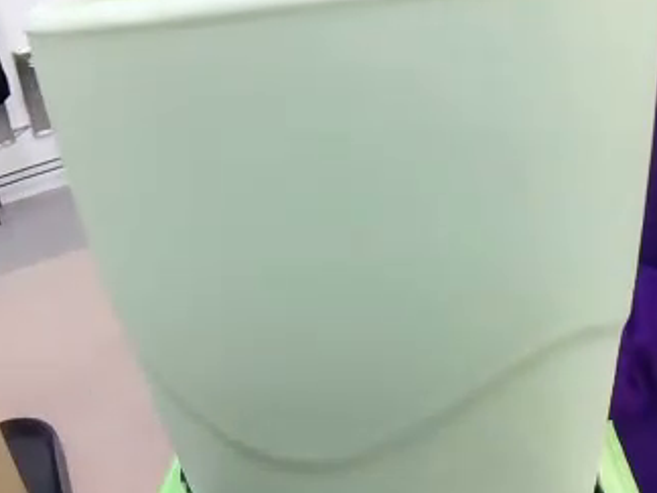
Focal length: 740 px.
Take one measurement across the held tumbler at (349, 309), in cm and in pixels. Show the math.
Real size ≈ 6.2 cm
Endpoints: (114, 306), (627, 313)
Size in the image = √((627 - 114)² + (313 - 306)²) = 513 px
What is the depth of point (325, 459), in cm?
8.1
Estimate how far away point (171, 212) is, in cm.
6.7
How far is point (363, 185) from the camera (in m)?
0.063
